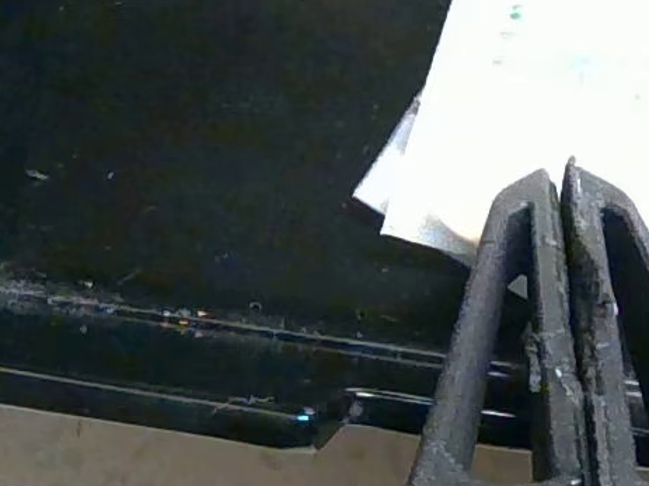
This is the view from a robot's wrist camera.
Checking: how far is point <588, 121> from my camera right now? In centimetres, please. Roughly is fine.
13 cm

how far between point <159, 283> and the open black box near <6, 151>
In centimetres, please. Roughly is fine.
3 cm

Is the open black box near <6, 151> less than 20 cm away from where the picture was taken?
Yes

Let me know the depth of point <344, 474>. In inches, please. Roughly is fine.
6 in

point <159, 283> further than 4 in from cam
Yes

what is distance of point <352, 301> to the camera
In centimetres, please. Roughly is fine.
15 cm

